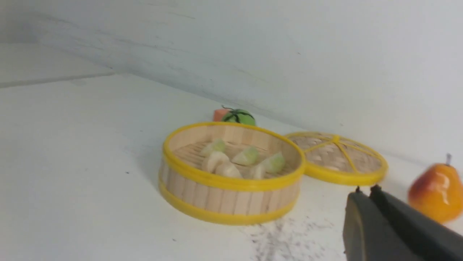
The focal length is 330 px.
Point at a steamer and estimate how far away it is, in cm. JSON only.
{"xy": [231, 182], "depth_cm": 38.5}
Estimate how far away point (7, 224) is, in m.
0.37
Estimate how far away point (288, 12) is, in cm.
75.7
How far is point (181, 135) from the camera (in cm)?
52.2
